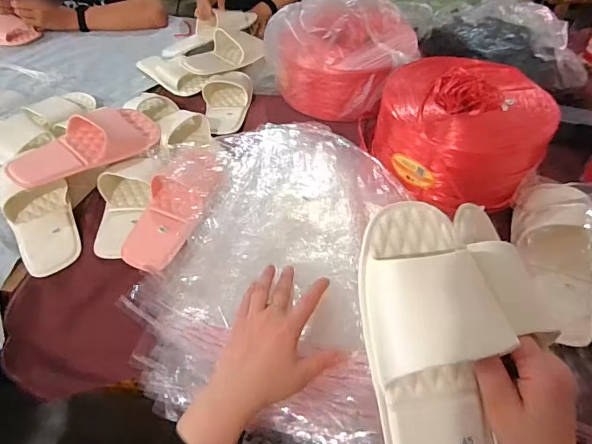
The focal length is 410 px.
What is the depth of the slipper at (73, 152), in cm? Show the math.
Opposite edges: (5, 169), (156, 123)
Actual span across the view ≈ 26.2 cm
Apparent span = sqrt((156 - 5)^2 + (169 - 123)^2) = 158 px
Depth = focal length * actual span / apparent span = 410 * 26.2 / 158 = 68.0 cm
